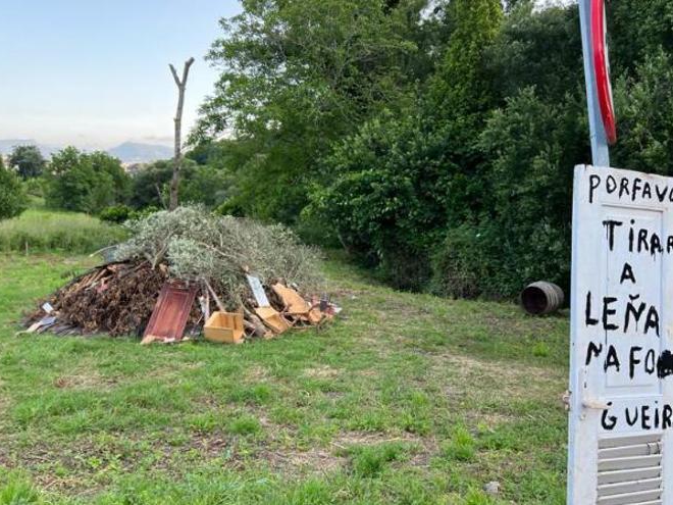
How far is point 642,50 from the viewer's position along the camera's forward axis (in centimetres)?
923

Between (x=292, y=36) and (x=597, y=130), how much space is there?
1504 cm

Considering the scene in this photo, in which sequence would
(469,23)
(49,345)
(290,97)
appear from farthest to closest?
(290,97)
(469,23)
(49,345)

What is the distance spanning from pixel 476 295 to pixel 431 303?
2230 millimetres

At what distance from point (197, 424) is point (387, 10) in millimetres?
16173

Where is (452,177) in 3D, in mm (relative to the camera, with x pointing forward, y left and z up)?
(12150, -2333, 1522)

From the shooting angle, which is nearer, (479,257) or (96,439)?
(96,439)

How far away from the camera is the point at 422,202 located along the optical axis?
12542 mm

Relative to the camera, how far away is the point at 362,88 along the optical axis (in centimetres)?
1642

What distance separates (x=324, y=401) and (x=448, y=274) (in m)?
7.75

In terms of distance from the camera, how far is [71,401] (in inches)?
166

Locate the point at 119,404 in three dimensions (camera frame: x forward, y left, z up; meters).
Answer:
(4.21, 1.53, -1.07)

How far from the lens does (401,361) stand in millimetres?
5736

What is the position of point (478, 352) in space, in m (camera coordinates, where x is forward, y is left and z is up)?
(6.33, -1.49, -1.05)

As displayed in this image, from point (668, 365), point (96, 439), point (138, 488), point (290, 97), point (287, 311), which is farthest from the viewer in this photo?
point (290, 97)

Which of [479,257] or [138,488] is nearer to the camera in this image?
[138,488]

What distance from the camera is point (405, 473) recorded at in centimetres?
321

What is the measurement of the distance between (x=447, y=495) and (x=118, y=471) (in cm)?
171

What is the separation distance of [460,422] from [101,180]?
47986 millimetres

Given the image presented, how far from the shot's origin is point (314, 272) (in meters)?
8.92

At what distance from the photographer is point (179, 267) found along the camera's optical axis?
697 centimetres

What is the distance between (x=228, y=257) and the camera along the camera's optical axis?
7420 mm

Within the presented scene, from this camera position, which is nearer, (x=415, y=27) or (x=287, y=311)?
(x=287, y=311)
